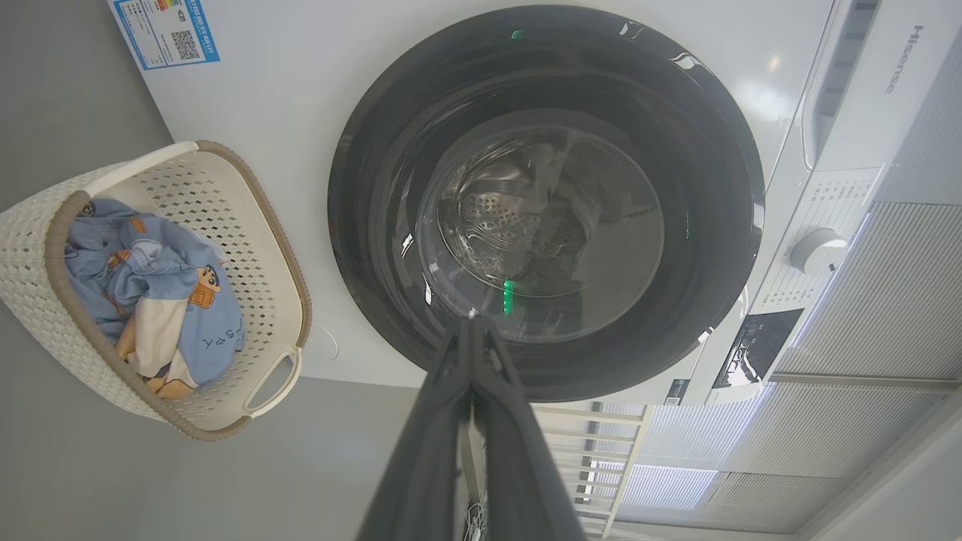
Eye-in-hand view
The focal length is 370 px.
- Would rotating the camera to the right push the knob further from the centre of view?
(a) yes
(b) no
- b
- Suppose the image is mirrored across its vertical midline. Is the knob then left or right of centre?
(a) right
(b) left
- b
